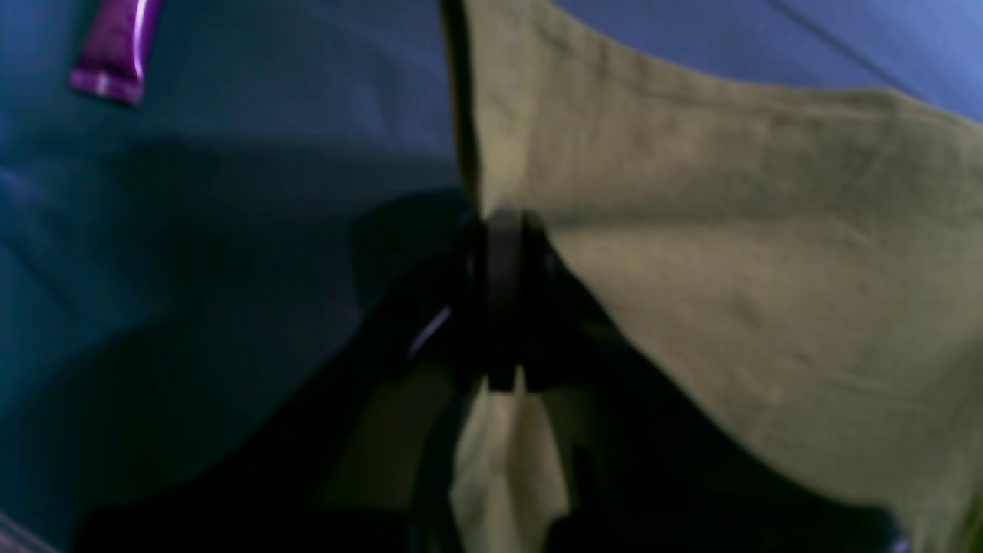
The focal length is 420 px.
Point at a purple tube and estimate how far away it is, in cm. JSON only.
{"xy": [115, 45], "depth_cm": 13.7}
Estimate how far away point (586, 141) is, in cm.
15.7
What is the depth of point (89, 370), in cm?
13.3
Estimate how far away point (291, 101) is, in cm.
15.2
